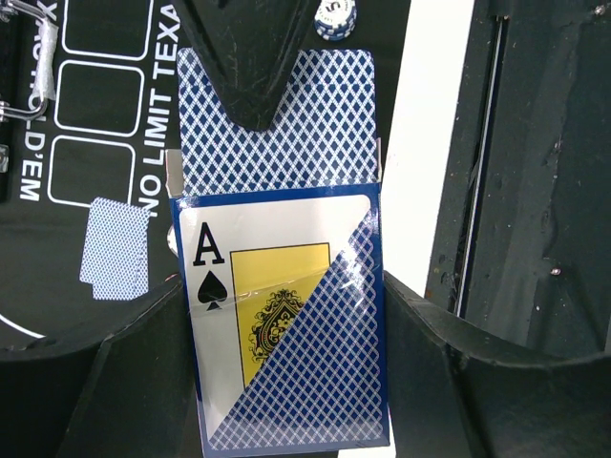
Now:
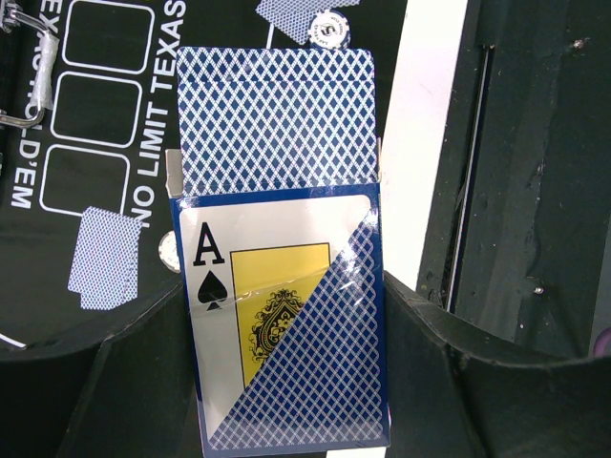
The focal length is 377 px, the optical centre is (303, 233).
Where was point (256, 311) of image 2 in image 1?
moved
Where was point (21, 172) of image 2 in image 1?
[28, 164]
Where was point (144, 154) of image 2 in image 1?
[149, 142]
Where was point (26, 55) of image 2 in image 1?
[26, 45]
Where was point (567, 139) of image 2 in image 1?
[586, 113]
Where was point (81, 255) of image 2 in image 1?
[91, 246]
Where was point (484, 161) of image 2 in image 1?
[498, 139]
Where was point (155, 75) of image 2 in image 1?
[156, 61]
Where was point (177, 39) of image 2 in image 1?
[177, 22]
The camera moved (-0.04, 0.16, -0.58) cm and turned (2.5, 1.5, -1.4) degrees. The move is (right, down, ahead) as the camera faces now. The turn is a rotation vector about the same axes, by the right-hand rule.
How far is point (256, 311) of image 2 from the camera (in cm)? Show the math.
In image 1: it moved, so can't triangulate
Estimated depth ~ 11.9 cm
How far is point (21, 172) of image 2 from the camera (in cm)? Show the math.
In image 1: (28, 164)
Lens distortion: small
With the camera's turn undone = (28, 164) rotated by (-2.5, -1.5, 1.4) degrees = (16, 173)
Parallax in x = 16 - 21 = -5 px, too small to triangulate
Estimated depth ~ 39.9 cm
